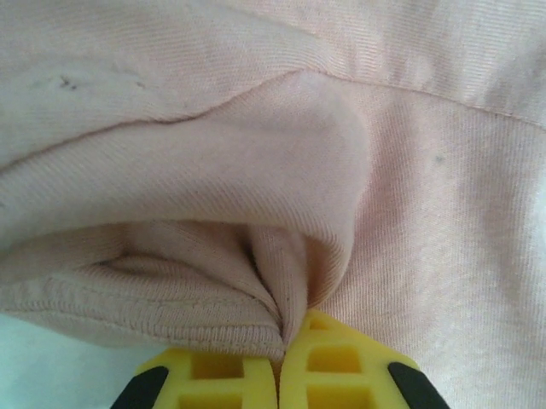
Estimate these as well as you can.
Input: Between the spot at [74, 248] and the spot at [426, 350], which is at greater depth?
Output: spot at [426, 350]
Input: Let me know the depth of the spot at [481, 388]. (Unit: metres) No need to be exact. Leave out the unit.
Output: 0.10
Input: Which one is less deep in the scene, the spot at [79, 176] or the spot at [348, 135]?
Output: spot at [79, 176]
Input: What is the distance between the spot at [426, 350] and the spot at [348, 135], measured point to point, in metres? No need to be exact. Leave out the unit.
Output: 0.06
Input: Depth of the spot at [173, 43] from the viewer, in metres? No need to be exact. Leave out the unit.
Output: 0.07
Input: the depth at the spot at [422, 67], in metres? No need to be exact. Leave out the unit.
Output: 0.09
